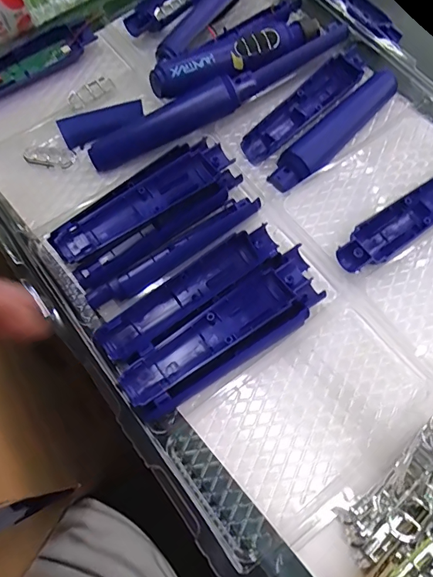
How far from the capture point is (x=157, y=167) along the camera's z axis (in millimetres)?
383

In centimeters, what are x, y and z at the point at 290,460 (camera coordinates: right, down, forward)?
(5.6, 13.2, 32.7)

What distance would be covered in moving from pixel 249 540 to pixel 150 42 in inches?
18.58

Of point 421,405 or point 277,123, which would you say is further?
point 277,123

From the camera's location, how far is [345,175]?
1.321ft

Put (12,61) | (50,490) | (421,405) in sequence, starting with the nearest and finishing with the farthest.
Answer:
(421,405) → (50,490) → (12,61)

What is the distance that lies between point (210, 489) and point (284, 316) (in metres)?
0.142

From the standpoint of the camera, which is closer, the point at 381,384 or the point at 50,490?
the point at 381,384

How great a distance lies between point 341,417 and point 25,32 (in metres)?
0.481

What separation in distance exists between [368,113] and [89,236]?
0.296 metres

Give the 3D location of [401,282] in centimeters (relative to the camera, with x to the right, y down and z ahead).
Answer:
(15.9, -0.5, 36.9)

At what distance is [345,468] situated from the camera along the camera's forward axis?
0.323 metres

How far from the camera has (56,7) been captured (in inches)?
18.08

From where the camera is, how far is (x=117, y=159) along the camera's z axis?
1.360 feet

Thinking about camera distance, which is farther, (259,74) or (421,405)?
(259,74)

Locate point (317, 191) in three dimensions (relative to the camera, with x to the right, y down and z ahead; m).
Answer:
(0.094, -0.090, 0.400)

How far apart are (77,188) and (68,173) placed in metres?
0.017

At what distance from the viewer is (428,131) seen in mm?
421

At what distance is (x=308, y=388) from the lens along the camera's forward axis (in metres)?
0.345

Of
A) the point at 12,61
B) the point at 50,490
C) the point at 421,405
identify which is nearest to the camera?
the point at 421,405

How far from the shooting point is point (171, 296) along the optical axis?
363 mm

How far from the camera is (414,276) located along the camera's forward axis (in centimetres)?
36.9

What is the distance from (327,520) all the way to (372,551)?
34 mm
